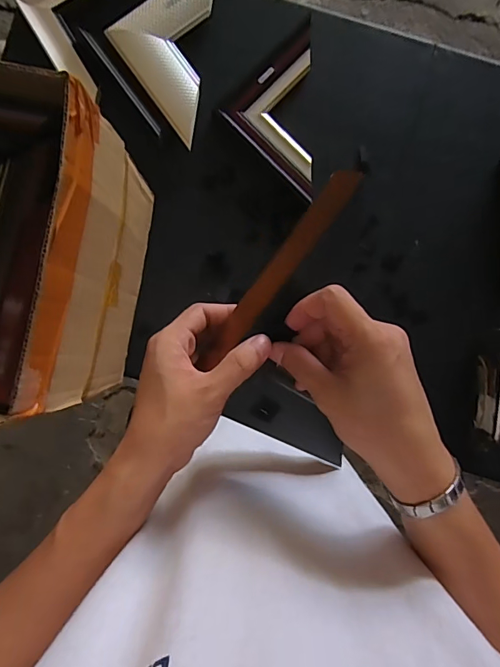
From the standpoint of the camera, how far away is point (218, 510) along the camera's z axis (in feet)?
1.03

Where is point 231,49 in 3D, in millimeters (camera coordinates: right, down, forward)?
(-26, -404, 613)

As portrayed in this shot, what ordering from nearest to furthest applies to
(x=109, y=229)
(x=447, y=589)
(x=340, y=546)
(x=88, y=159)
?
(x=447, y=589) < (x=340, y=546) < (x=88, y=159) < (x=109, y=229)

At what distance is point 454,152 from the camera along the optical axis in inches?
24.97

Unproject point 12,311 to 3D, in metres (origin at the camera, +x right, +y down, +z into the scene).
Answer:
(-0.212, -0.019, 0.384)

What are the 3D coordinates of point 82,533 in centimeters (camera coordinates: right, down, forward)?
(-11.0, 13.1, 28.4)

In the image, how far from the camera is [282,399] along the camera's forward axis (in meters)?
0.36

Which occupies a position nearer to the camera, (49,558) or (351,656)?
(351,656)

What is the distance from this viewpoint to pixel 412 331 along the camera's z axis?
0.65 meters

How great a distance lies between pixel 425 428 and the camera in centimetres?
27.5

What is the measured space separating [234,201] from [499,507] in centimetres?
135.5

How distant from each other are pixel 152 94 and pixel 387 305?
454 mm

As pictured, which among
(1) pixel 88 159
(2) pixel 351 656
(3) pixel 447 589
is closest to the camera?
(2) pixel 351 656

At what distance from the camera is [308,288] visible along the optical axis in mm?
311

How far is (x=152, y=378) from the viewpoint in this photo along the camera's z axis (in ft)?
0.98

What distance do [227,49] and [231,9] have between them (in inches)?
2.33

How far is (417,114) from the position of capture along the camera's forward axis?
0.64 metres

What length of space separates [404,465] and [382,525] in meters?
0.10

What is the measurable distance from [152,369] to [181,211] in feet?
1.28

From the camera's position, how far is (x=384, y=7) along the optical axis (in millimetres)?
1357

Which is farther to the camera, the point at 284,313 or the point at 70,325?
the point at 70,325

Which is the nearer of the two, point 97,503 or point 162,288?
point 97,503

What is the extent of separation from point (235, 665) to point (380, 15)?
1.70 metres
